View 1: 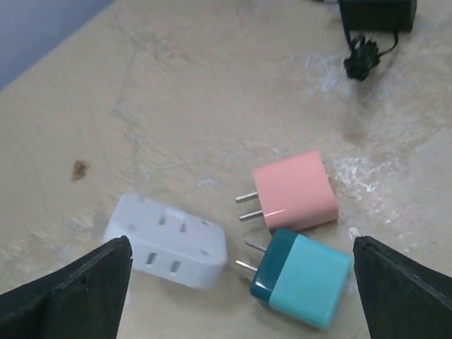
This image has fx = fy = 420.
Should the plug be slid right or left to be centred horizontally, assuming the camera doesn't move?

Left.

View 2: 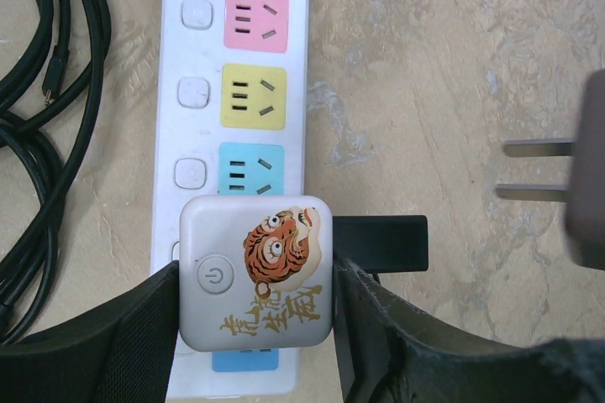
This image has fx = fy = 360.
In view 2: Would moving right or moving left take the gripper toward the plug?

Left.

